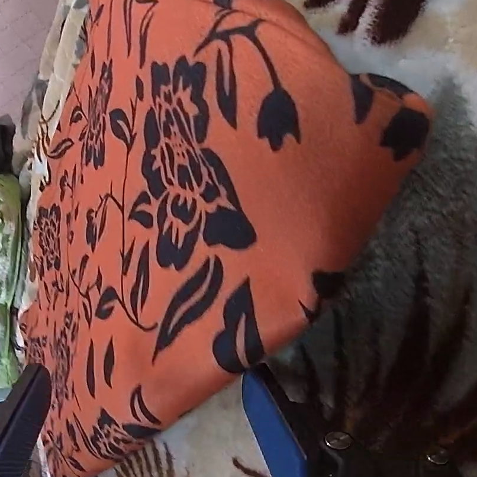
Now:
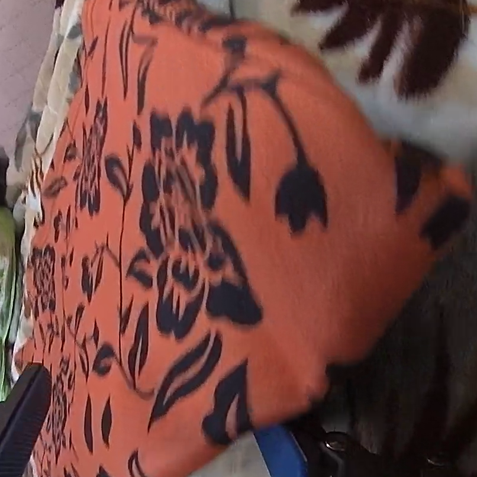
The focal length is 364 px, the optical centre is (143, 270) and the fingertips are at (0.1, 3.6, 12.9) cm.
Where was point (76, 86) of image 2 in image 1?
[82, 51]
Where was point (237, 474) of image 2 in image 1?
[231, 412]
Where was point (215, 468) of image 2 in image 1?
[210, 409]
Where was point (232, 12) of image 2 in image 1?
out of view
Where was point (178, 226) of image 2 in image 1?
[177, 163]
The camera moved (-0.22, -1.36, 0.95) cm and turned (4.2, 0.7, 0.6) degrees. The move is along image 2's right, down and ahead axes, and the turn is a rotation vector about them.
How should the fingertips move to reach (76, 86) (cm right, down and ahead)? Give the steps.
Match in image 1: (82, 51)
Lens distortion: too large to triangulate
Depth ~ 29.3 cm
Right of the camera ~ -6.0 cm
Down from the camera ~ -16.5 cm
Offset = (right, down, depth) - fingertips = (-6.0, -16.5, 29.3) - (0.1, 3.6, 12.9) = (-6.1, -20.1, 16.4) cm
If I closed now, would that point be between the fingertips? no
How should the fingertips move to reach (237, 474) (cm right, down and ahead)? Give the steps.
Match in image 1: (231, 412)
Lens distortion: too large to triangulate
Depth ~ 12.8 cm
Right of the camera ~ 3.8 cm
Down from the camera ~ 8.3 cm
Offset = (right, down, depth) - fingertips = (3.8, 8.3, 12.8) - (0.1, 3.6, 12.9) = (3.7, 4.7, -0.1) cm
If I closed now, would that point be between the fingertips? no
